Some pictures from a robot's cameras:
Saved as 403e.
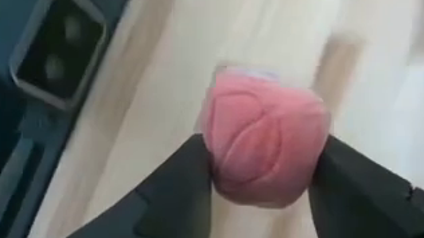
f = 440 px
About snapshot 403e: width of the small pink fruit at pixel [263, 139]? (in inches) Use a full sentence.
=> To grasp the small pink fruit at pixel [263, 139], the gripper must open about 1.0 inches.
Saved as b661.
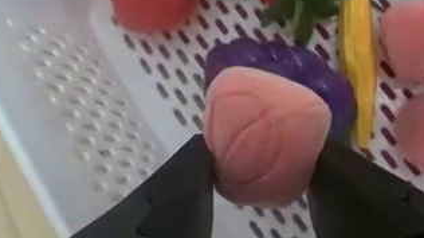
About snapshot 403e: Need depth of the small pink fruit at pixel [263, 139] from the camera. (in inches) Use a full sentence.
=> The distance between the camera and the small pink fruit at pixel [263, 139] comes out to 3.5 inches.
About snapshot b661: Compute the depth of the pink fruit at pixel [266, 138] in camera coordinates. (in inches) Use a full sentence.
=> The distance between the lens and the pink fruit at pixel [266, 138] is 3.6 inches.
